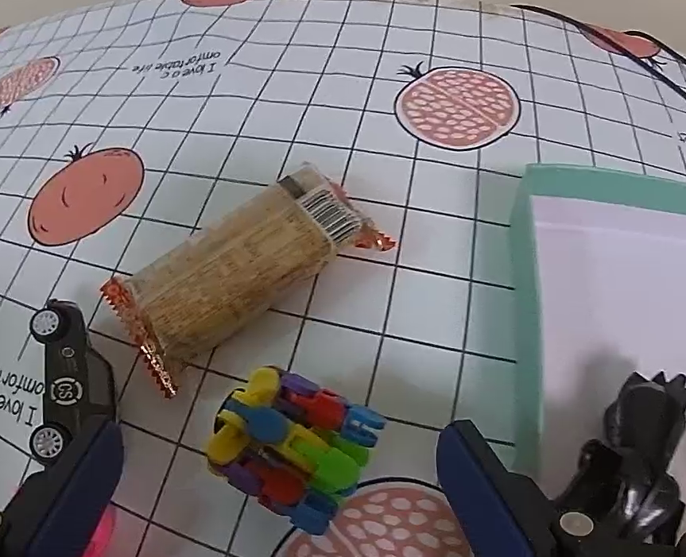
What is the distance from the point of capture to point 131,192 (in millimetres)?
219

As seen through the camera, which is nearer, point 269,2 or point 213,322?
point 213,322

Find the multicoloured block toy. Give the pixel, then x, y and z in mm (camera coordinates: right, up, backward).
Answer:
[293,450], at (-12, -43, -117)

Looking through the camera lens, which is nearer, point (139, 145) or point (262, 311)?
point (262, 311)

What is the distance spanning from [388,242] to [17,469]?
0.17 metres

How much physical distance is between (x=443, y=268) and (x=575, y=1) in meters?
0.28

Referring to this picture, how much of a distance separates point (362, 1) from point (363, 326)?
239 mm

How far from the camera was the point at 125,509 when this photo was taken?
0.465 ft

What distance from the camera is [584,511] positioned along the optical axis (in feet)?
0.35

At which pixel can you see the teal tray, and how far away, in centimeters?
(529, 302), 15.3 centimeters

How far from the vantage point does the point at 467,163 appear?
0.699 feet

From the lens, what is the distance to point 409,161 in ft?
0.70

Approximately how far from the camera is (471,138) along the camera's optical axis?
8.71 inches

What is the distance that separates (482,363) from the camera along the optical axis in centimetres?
16.4

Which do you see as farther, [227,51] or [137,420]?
[227,51]

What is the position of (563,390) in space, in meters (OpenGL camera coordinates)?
(0.076, -0.037, -0.153)

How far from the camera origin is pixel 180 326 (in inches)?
6.07

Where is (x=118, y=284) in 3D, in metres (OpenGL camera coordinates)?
(-0.086, -0.002, -0.173)

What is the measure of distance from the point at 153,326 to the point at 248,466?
6.2 centimetres
